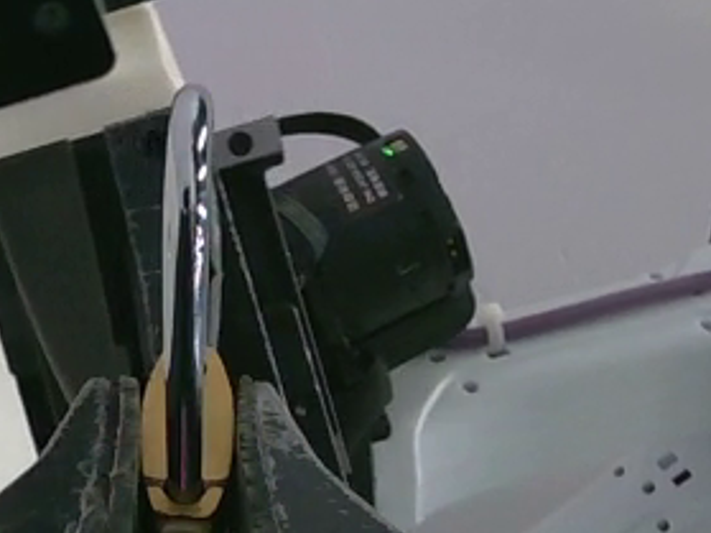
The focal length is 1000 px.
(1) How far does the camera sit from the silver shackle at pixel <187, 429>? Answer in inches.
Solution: 4.6 inches
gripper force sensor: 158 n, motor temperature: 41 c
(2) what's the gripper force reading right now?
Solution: 158 n
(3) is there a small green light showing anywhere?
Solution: yes, there's a small green light on the black device.
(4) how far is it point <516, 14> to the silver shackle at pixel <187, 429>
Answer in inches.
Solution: 27.5 inches
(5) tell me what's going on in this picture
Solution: a dark, worn gripper is holding a tan piece with a shiny curved metal bar sticking up from it. behind it is some black equipment with a cable, and off to the right there's a pale panel with holes and a purple cable running along it. the background is a plain greyish-purple surface.
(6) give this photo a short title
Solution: shiny metal loop held in a robot gripper.
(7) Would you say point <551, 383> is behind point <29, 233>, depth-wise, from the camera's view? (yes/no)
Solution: yes
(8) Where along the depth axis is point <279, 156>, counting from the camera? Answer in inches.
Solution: 9.6 inches
